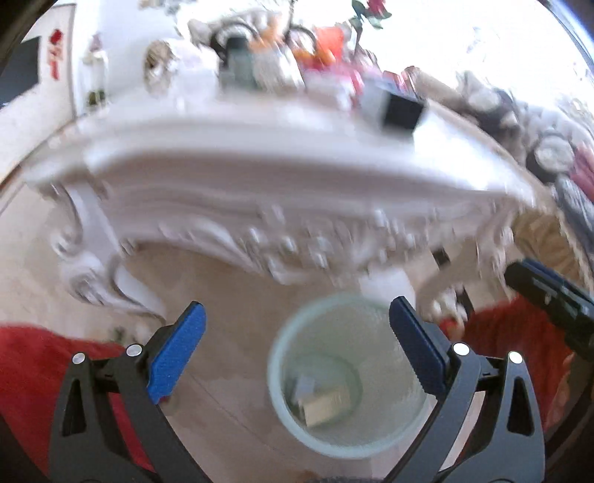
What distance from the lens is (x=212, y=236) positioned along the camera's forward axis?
241mm

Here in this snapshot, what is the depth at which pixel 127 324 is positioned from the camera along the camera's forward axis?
37.3cm

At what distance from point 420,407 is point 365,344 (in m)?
0.19

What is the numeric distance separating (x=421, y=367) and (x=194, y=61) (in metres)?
0.62

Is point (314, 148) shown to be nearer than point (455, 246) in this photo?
Yes

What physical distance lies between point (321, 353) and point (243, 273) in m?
0.30

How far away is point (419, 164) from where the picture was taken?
16.3 cm

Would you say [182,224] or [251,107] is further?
[182,224]

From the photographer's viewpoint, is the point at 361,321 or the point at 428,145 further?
the point at 361,321

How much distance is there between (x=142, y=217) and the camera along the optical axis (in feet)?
0.70

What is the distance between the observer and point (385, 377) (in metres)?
0.36

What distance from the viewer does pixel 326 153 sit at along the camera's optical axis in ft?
0.48

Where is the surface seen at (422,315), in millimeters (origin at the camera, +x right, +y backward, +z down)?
(357, -550, 209)

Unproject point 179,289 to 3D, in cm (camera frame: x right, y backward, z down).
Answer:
(-31.8, -55.3, 13.1)

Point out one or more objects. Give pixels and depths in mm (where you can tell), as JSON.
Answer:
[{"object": "cream box", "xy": [327, 403], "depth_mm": 355}, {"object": "carved white table", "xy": [260, 178], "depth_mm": 186}, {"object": "small silvery box", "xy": [305, 383], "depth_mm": 411}, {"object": "pale green mesh waste basket", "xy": [282, 405]}]

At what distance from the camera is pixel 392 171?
162 mm

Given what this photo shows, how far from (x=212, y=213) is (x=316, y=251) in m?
0.12

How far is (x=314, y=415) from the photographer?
326mm
